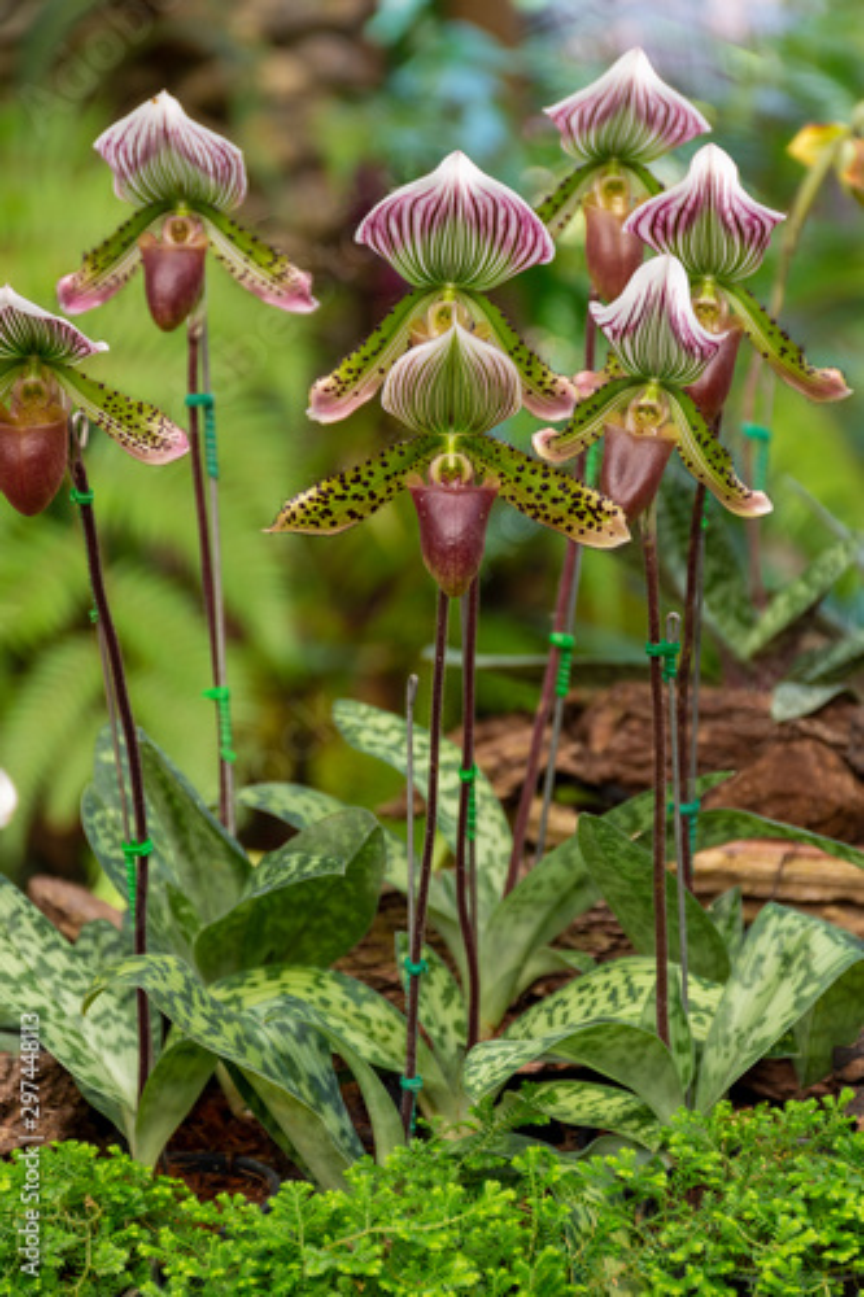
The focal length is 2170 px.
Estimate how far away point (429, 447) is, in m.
0.57
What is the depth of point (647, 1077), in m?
0.60
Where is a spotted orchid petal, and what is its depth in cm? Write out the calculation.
Location: (457, 229)
Edge pixels: (361, 224), (551, 239)
Apparent size = √((551 − 361)² + (239 − 224)²) = 191 px
True size ≈ 4.8 cm
Distance = focal length × true size / apparent size = 2170 × 4.8 / 191 = 54.5 cm
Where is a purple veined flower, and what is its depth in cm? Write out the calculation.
Location: (455, 452)
Edge pixels: (286, 501), (621, 512)
Apparent size = √((621 − 286)² + (512 − 501)²) = 335 px
True size ≈ 8.7 cm
Distance = focal length × true size / apparent size = 2170 × 8.7 / 335 = 56.4 cm
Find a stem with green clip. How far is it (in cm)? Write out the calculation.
Location: (128, 732)
Edge pixels: (81, 416), (144, 1085)
Apparent size = √((144 − 81)² + (1085 − 416)²) = 672 px
True size ≈ 18.9 cm
Distance = focal length × true size / apparent size = 2170 × 18.9 / 672 = 61.0 cm
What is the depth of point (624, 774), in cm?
84.0
